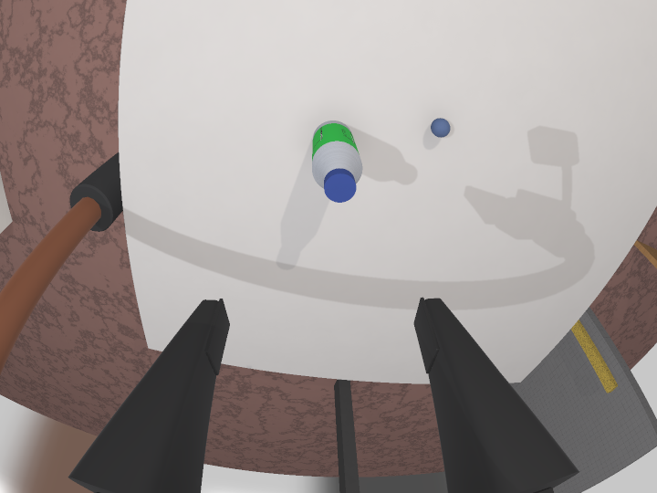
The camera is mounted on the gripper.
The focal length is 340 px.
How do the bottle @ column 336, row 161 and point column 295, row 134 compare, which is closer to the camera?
the bottle @ column 336, row 161
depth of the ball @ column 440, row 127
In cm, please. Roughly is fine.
40 centimetres
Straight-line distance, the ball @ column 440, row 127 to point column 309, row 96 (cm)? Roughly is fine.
17 centimetres
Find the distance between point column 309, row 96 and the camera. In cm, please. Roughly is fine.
39 centimetres
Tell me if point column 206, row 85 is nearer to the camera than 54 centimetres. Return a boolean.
true
